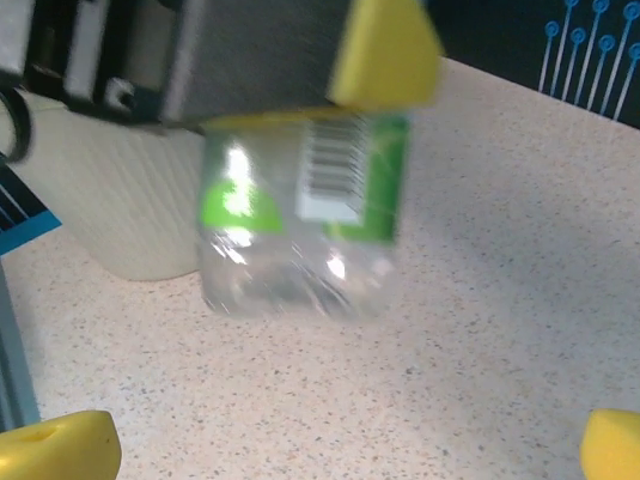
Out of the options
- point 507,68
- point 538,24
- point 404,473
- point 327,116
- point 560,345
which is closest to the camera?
point 327,116

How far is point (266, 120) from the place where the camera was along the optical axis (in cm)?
11.6

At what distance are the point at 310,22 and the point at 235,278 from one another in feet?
0.22

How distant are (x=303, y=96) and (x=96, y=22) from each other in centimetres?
4.5

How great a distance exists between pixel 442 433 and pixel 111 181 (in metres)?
0.34

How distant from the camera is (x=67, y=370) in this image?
1.482 feet

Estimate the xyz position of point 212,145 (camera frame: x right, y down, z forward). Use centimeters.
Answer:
(-2.8, -2.5, 12.6)

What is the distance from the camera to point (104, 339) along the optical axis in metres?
0.47

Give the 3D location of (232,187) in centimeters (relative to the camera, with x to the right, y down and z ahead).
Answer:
(-2.3, -1.4, 12.7)

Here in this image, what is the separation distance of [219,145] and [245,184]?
0.040ft

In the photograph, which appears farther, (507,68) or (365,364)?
(507,68)

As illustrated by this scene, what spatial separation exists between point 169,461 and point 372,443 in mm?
162

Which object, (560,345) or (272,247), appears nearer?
(272,247)

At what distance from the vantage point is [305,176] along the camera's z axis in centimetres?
12.6

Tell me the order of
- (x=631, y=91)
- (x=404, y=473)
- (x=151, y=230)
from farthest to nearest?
1. (x=631, y=91)
2. (x=151, y=230)
3. (x=404, y=473)

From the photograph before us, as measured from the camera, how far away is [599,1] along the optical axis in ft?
1.71

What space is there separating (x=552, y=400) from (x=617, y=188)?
0.879 ft

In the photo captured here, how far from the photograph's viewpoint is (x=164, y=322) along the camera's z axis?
1.547 feet

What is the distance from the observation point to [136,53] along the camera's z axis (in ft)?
0.36

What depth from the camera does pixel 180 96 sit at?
0.337 ft

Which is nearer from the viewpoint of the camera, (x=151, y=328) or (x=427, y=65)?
(x=427, y=65)

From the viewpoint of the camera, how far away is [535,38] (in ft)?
2.00

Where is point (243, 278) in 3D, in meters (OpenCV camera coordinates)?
(-0.021, 0.011, 0.130)
